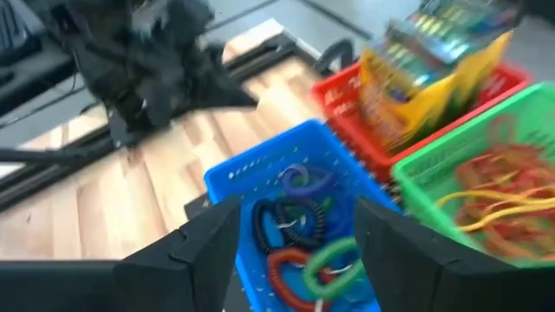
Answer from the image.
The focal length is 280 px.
Left or right of the claw is the green basket near (425, 177)? Answer in a sentence.
It's right for the green basket near (425, 177).
Say the depth of the green basket near (425, 177). Use millimeters. Tell me briefly.
Estimated at 232 mm.
